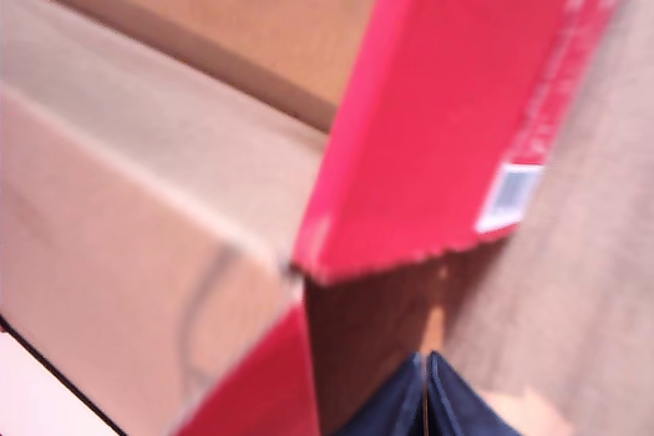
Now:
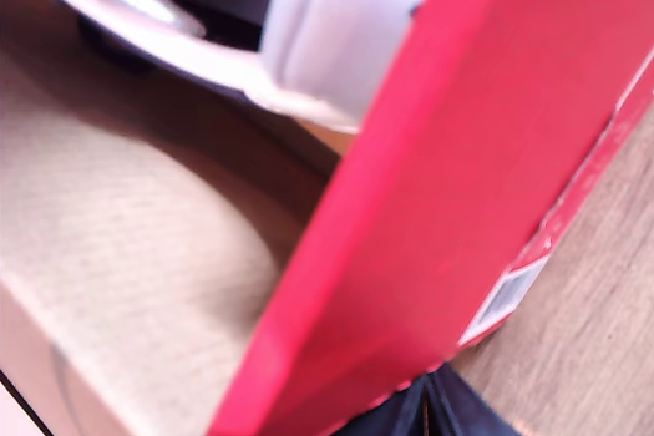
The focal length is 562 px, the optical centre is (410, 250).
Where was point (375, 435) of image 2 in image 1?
on the gripper
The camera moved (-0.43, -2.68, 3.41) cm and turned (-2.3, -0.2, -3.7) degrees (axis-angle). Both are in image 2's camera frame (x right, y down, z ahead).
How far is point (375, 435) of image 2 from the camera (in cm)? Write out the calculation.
Same point in image 1: it moves with the camera, so can't triangulate
Depth ≈ 9.2 cm
